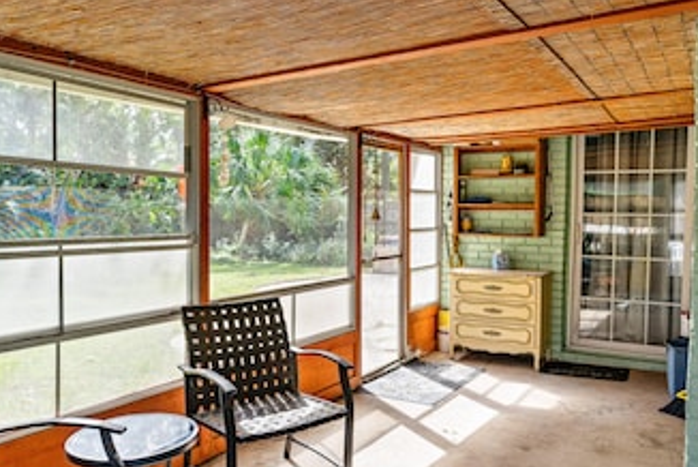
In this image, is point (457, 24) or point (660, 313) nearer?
point (457, 24)

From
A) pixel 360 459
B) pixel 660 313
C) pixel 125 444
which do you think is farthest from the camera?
pixel 660 313

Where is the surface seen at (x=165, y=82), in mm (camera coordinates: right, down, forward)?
(-993, -819, 3366)

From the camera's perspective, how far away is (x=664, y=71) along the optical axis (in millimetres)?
3326

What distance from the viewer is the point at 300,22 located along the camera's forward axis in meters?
2.44

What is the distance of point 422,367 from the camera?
577cm

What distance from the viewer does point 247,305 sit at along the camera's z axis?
139 inches

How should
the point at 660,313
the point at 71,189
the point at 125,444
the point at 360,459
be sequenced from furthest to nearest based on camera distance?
the point at 660,313 > the point at 360,459 > the point at 71,189 > the point at 125,444

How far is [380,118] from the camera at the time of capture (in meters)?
4.69

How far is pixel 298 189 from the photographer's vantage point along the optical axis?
15.0 ft

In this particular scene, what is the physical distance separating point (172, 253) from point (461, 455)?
2.08 metres

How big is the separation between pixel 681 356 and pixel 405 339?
2.37 m

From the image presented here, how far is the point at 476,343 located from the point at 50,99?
14.4ft

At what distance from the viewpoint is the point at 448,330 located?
6.29 m

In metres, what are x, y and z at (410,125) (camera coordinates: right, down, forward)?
(0.51, -0.89, 5.08)

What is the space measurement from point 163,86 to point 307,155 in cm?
151

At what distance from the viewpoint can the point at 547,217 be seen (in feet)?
19.9

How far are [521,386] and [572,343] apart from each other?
1090 mm

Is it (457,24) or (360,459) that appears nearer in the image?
(457,24)

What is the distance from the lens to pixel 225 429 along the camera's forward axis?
2716 millimetres

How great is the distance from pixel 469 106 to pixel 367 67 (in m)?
1.41

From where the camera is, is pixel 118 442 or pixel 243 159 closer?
pixel 118 442

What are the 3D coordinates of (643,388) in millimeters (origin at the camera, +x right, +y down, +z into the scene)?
(2460, 1297, 5090)
